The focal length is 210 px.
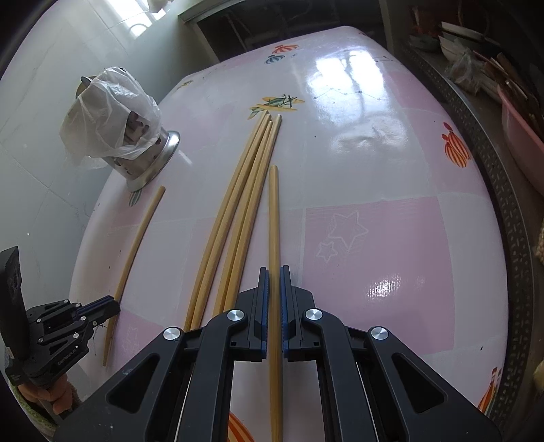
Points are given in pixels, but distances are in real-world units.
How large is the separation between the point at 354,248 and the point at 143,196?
26.2cm

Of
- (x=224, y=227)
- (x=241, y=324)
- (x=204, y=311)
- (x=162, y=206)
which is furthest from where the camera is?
(x=162, y=206)

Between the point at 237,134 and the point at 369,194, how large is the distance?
158 millimetres

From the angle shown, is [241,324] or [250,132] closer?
[241,324]

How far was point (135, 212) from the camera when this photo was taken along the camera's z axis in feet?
0.751

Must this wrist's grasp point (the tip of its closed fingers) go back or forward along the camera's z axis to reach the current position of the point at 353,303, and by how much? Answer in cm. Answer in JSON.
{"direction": "back", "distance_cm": 2.5}

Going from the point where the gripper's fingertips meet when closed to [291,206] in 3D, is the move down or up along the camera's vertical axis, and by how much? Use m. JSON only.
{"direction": "up", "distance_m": 0.049}

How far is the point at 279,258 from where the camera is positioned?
0.433 feet

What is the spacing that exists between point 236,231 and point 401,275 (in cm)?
11.3

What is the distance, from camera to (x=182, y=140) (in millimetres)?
263

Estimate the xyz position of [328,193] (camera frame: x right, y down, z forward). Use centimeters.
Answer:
(3.5, -2.1, 14.3)

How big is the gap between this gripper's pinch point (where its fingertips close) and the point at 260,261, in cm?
1.9

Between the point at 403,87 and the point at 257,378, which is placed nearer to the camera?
the point at 257,378

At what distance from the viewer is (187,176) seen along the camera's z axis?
0.213 meters

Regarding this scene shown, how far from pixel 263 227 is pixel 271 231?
0.010 m

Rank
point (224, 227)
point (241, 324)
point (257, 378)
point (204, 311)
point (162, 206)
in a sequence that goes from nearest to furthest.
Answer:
point (241, 324) < point (257, 378) < point (204, 311) < point (224, 227) < point (162, 206)

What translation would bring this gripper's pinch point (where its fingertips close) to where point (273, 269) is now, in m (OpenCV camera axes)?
(-0.005, -0.009, -0.001)

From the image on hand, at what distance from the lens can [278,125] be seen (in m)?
0.196

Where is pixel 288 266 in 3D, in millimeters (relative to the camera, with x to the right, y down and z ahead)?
(5, 24, 117)

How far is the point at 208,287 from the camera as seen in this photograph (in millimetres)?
139

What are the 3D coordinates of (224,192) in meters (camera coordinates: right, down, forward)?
(-0.048, -0.028, 0.179)

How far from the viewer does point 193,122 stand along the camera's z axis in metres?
0.281

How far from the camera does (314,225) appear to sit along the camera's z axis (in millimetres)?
135

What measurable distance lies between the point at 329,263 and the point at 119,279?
23.1 centimetres

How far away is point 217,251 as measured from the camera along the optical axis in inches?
5.86

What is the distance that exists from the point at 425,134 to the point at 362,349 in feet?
0.565

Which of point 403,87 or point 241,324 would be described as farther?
point 403,87
